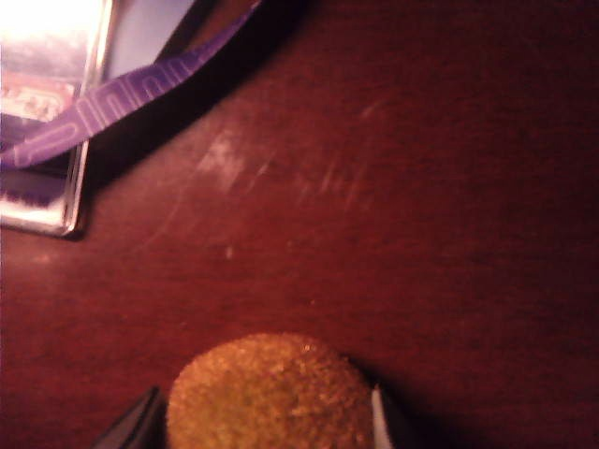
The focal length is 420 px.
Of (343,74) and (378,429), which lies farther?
(343,74)

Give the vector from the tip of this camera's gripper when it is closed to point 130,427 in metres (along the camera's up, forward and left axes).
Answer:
(0.000, -0.014, 0.024)

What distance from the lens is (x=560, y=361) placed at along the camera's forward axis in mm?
134

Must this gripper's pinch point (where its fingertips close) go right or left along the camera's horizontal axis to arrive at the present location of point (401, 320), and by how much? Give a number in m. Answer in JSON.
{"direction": "right", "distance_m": 0.039}

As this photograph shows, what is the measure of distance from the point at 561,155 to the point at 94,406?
170mm

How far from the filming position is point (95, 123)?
0.13 metres

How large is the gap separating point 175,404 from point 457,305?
88mm

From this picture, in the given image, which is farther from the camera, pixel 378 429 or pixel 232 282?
pixel 232 282

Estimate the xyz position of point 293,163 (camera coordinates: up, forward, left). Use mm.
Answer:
(20, 138, 5)

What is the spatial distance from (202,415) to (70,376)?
0.241 feet

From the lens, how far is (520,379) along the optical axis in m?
0.13

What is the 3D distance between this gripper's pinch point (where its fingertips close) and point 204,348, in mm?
48

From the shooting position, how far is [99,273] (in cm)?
13.8

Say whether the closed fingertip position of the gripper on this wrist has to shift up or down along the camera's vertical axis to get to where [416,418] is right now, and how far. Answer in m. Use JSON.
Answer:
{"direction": "down", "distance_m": 0.023}

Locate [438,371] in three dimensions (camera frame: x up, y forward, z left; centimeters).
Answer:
(-4.6, 13.5, -4.1)

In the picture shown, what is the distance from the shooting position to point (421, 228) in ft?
0.45

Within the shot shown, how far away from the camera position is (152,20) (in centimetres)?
13.4

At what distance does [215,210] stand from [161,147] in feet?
0.09

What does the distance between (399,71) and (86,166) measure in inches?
4.18

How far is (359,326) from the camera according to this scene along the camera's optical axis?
13.6 centimetres

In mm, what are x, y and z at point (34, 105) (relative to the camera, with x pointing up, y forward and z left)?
(37, 133, 85)

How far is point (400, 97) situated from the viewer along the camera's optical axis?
0.454 ft

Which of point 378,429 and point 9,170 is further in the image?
point 9,170

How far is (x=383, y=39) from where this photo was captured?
0.14 meters

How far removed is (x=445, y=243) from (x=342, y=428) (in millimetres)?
72
